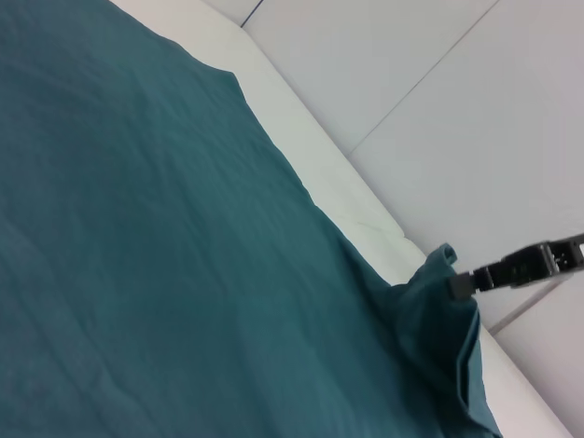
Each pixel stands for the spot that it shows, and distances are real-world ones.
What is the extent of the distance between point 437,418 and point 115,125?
348mm

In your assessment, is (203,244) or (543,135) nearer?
(203,244)

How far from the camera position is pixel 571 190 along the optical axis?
76.8 centimetres

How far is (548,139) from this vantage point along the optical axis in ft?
2.59

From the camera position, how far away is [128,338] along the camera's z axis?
28.4 cm

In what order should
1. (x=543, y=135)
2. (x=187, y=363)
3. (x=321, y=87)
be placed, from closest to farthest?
(x=187, y=363) → (x=543, y=135) → (x=321, y=87)

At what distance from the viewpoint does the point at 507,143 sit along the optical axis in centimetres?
81.8

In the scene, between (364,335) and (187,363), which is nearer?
(187,363)

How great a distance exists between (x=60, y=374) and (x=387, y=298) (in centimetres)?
36.0

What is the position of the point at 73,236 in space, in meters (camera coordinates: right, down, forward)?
(-0.119, 0.009, 0.311)

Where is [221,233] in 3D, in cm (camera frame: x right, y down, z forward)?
(-5.4, 1.1, 43.7)

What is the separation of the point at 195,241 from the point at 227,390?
123mm

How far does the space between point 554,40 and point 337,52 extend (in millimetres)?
342

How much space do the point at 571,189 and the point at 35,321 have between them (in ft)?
2.34

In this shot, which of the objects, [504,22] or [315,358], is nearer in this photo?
[315,358]

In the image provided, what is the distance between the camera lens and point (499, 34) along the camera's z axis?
32.96 inches

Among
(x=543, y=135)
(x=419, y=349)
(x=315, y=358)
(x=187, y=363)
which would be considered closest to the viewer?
(x=187, y=363)

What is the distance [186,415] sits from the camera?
0.903 ft

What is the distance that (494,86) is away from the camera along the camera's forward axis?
2.735 feet

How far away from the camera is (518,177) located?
806mm

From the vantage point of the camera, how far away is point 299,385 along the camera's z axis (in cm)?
36.3

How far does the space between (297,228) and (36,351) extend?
33.6 centimetres

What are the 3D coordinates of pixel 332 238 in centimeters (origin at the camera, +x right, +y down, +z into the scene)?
(4.3, 2.0, 59.7)
